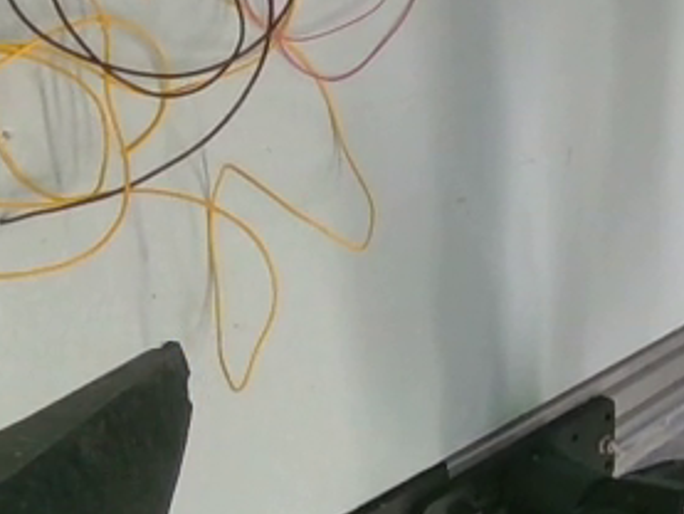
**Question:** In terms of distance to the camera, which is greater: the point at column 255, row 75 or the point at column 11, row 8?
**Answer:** The point at column 255, row 75

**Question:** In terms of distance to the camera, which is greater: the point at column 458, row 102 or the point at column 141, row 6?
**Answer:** The point at column 458, row 102

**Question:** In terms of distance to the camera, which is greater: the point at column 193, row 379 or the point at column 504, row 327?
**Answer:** The point at column 504, row 327

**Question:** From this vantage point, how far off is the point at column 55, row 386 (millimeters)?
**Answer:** About 441 millimetres

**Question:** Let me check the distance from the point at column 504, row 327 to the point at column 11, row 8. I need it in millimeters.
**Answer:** About 361 millimetres

